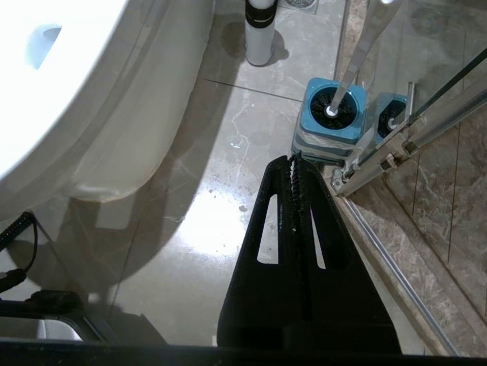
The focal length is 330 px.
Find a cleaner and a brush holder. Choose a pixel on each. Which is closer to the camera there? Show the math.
Cleaner: at (259, 29), depth ~ 60.5 cm
Brush holder: at (333, 119), depth ~ 52.8 cm
Comparison: 52.8 < 60.5
Closer to the camera: brush holder
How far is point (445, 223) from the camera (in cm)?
60.4
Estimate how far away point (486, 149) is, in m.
0.656
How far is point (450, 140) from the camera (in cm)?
66.1
